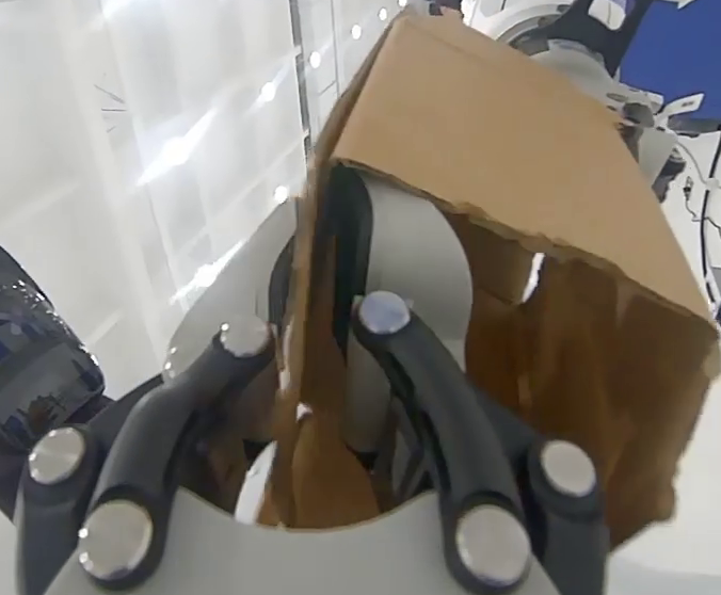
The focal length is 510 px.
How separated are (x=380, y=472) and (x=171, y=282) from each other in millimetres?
5018

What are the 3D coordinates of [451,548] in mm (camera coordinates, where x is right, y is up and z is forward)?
(11, -29, 67)

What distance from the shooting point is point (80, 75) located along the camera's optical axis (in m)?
3.570

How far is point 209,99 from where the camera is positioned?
4792 mm

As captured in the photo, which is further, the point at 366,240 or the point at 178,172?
the point at 178,172

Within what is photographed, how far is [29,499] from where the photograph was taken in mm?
70

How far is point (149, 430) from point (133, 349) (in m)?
4.976

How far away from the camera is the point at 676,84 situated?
116.6 cm

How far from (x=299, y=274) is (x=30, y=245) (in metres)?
4.257

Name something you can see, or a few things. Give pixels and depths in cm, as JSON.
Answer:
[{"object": "carton", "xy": [516, 169], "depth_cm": 12.9}]

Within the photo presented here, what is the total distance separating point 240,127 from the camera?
521.7 centimetres

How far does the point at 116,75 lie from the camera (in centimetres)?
383.3

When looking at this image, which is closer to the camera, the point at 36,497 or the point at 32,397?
the point at 36,497

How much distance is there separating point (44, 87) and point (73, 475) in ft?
14.171

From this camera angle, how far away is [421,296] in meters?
0.101

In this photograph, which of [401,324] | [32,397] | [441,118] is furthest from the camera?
[32,397]

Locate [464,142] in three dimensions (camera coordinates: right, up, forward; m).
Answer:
(0.028, 0.039, 0.128)

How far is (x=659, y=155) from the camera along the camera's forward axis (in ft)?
0.698
